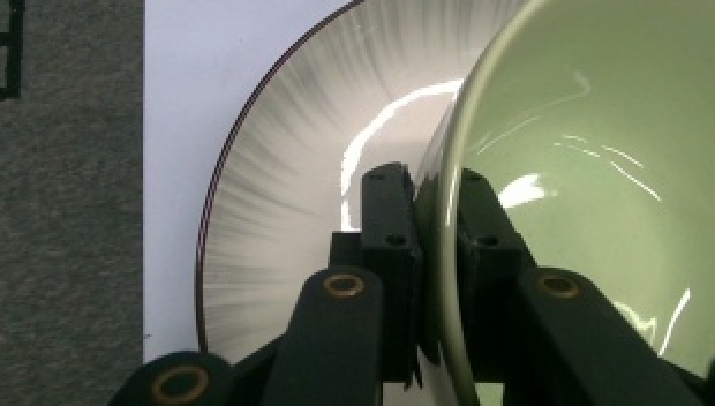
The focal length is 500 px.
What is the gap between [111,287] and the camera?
0.725m

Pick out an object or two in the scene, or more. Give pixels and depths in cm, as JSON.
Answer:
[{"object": "bowl", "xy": [667, 164], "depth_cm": 12.9}, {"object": "black character", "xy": [3, 40], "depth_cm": 75.9}, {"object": "plate", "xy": [284, 178], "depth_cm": 14.3}]

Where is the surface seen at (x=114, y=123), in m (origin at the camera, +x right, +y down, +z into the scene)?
(-0.373, -0.123, 0.764)

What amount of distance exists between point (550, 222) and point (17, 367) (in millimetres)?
784

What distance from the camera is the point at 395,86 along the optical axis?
0.514ft

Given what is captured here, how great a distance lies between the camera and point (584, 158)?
0.441 feet

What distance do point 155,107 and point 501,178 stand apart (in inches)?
4.18

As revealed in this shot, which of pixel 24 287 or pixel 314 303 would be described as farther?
pixel 24 287

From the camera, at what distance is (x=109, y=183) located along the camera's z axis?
0.749 metres

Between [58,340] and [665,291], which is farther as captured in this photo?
[58,340]

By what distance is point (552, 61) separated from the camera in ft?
0.335

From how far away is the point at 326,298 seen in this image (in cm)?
6.8

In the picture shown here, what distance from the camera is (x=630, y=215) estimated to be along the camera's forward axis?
0.455 feet

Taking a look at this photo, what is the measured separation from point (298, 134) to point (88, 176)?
28.10 inches

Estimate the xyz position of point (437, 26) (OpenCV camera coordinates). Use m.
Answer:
(0.025, -0.055, 0.153)

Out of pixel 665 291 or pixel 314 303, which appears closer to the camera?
pixel 314 303

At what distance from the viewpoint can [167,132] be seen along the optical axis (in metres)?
0.154
